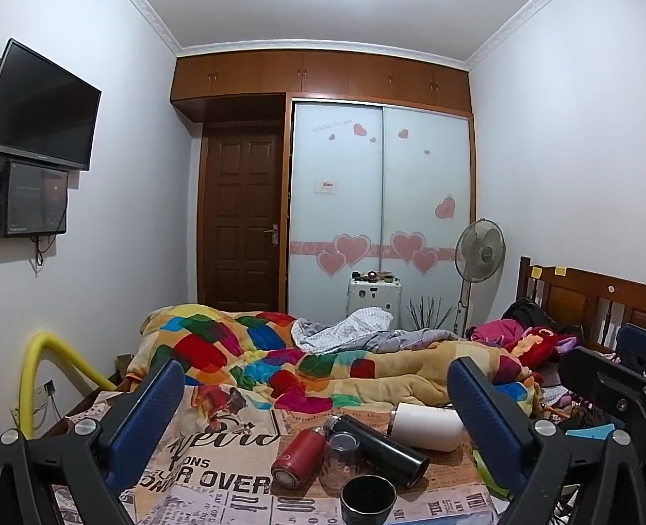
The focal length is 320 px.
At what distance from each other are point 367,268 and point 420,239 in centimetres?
48.3

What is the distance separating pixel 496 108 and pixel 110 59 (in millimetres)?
2636

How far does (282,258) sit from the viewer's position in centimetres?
238.8

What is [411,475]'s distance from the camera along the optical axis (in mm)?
400

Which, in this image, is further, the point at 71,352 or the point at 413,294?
the point at 413,294

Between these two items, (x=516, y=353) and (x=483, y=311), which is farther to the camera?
(x=483, y=311)

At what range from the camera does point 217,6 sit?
1581mm

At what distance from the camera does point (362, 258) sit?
2442mm

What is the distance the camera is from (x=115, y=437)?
0.225 feet

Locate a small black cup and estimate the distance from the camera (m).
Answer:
[367,504], 0.349 m

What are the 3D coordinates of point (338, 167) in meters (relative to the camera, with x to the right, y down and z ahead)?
(0.125, -0.733, 2.372)

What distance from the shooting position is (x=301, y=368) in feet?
3.389

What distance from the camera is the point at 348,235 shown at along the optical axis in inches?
95.55

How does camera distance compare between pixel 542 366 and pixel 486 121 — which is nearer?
pixel 542 366

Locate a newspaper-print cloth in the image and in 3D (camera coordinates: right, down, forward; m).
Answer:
[222,495], at (-0.160, 0.376, 0.391)

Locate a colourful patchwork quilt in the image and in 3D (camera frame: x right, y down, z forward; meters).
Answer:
(295, 355), at (-0.099, 0.331, 1.103)

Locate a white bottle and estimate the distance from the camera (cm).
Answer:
(429, 425), 49.7 cm

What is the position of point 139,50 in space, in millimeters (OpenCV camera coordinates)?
(-1247, -1474, 1550)

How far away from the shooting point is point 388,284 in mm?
2122

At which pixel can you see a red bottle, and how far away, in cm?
[295, 458], 43.2 cm

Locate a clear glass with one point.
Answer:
(341,456)

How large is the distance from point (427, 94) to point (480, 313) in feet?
6.049

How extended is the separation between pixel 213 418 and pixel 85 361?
108.9cm
